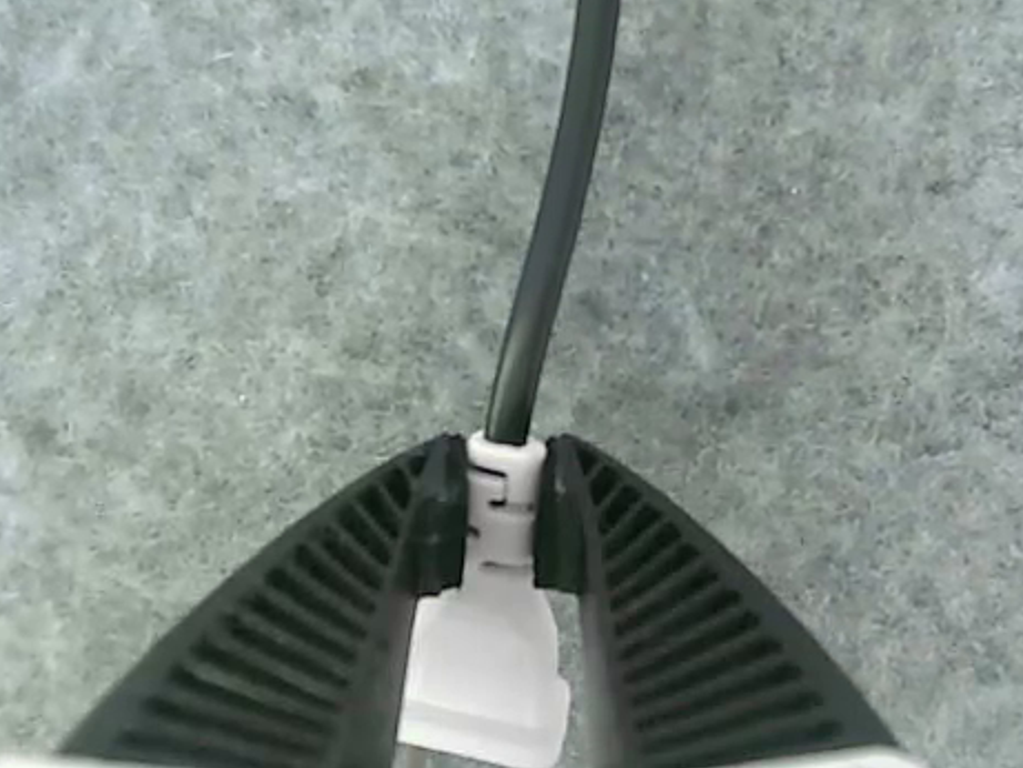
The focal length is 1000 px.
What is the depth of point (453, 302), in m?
0.176
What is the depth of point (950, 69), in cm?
18.7
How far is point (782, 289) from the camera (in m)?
0.179
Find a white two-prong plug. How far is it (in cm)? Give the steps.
Location: (480, 664)
Edges: (478, 759), (522, 447)
Span in the image = sqrt((522 - 478)**2 + (759 - 447)**2) = 315 px
Actual span ~ 4.2 cm
Distance = focal length * actual span / span in the image = 1000 * 4.2 / 315 = 13.3 cm
